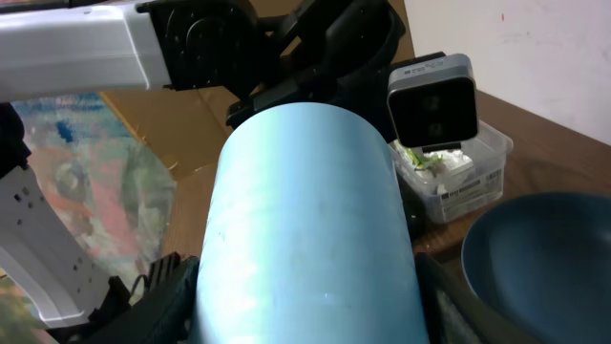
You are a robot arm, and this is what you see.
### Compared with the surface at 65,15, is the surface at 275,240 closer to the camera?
yes

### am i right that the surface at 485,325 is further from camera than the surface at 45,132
no

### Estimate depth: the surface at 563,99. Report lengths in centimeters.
About 48.6 cm.

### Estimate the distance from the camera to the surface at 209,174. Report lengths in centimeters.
About 93.1 cm.

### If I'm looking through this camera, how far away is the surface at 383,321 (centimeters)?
7.2 cm, roughly.

